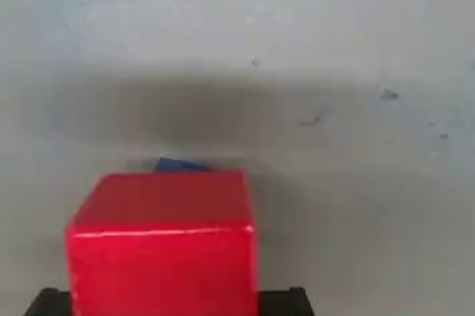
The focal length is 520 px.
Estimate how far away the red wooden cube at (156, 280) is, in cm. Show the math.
Real size ≈ 4.4 cm
Opposite edges: (69, 280), (257, 280)
Size in pixels = 257 - 69 = 188 px
Distance = focal length · real size / size in pixels = 520 · 4.4 / 188 = 12.2 cm
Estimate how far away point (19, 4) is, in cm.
22.1
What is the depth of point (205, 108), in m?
0.230
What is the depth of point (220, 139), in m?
0.233
